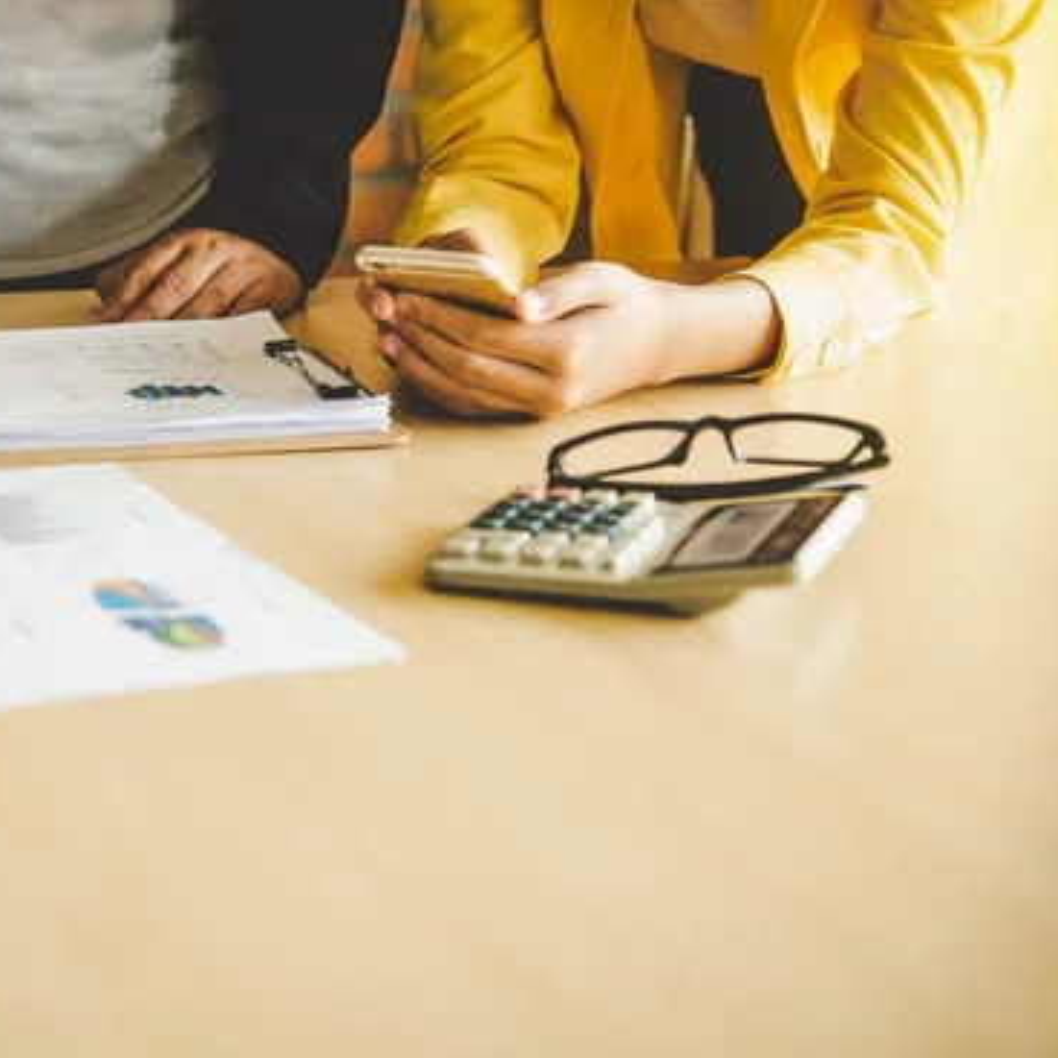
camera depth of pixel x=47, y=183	1.654 m.
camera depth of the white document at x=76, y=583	1.046 m.
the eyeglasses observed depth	1.260 m.
